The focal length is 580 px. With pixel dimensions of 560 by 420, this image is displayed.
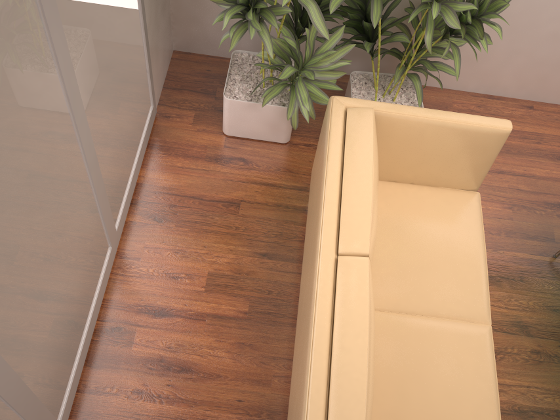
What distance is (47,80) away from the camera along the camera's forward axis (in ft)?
6.36

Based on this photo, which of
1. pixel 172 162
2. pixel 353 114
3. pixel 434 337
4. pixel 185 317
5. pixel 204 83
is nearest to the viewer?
pixel 434 337

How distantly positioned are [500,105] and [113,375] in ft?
9.98

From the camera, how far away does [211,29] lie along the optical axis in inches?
153

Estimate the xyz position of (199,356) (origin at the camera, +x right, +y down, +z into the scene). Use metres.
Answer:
(-0.40, 0.72, 2.80)

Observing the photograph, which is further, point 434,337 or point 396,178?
point 396,178

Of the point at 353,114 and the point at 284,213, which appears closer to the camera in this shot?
the point at 353,114

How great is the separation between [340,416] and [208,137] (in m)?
2.18

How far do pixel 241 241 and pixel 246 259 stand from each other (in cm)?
12

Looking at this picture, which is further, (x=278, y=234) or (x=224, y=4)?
(x=278, y=234)

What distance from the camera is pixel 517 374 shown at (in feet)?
9.56

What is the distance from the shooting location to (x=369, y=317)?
2.09 m

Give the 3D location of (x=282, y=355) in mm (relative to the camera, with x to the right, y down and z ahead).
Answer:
(12, 727, 2842)

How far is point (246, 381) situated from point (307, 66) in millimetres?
1662

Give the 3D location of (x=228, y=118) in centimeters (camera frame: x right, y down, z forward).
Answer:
(-31, -54, 352)

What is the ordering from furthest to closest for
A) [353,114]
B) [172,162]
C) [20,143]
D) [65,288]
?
[172,162] → [353,114] → [65,288] → [20,143]

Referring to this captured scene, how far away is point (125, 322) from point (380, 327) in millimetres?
1265

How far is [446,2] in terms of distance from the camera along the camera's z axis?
2.77 m

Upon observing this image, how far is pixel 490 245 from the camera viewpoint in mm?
3363

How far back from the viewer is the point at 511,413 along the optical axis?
2788mm

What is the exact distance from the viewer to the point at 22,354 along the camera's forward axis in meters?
1.95

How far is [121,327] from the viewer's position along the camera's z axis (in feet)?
9.33

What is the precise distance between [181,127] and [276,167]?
2.15 ft
